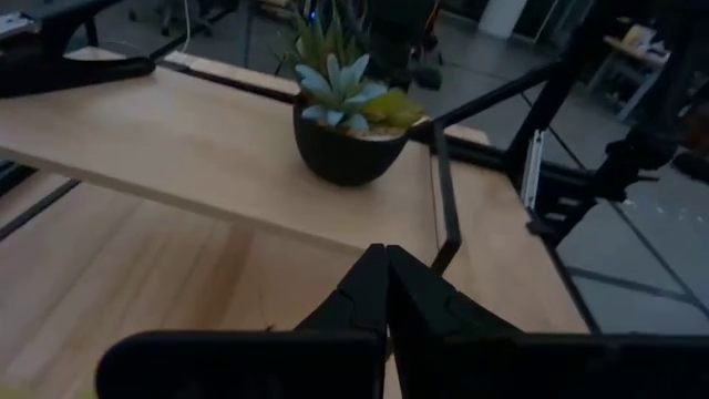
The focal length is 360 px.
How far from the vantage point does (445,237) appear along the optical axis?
254 mm

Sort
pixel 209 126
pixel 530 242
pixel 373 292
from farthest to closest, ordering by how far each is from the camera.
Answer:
pixel 530 242
pixel 209 126
pixel 373 292

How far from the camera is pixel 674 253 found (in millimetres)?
2325

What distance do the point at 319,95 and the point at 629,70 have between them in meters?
4.90

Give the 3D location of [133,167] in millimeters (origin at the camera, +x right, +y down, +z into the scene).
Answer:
(-168, -26, 267)

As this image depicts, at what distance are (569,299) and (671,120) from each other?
44.8 cm

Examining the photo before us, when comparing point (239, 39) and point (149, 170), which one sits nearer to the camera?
point (149, 170)

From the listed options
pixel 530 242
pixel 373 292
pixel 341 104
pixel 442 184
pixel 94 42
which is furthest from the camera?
pixel 530 242

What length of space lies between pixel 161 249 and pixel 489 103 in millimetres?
596

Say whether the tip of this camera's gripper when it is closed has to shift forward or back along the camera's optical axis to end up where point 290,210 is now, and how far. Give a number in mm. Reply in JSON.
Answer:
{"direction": "forward", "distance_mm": 166}

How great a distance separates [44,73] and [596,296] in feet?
7.15

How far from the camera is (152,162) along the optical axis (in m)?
0.28

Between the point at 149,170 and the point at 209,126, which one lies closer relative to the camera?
the point at 149,170

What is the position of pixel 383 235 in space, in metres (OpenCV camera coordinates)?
(0.021, 0.025, 0.281)

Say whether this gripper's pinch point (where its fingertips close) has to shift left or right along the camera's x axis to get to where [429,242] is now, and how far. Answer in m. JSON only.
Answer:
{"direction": "right", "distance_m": 0.048}

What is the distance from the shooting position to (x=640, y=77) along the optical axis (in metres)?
3.77

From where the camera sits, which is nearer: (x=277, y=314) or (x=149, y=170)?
(x=149, y=170)

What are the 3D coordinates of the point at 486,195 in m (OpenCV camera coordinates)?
(0.241, -0.013, 0.666)

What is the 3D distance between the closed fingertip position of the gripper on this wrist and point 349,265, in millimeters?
345

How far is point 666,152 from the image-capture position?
68.0cm

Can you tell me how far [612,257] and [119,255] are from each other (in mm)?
2486

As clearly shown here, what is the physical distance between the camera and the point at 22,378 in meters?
0.27

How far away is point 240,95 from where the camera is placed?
1.319 ft

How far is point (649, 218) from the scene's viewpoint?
8.634ft

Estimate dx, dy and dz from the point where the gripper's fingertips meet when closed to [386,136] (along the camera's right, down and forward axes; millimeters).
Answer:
(12, -70, 168)

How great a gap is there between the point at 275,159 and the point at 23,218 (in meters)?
0.29

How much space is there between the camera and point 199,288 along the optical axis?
36.8 cm
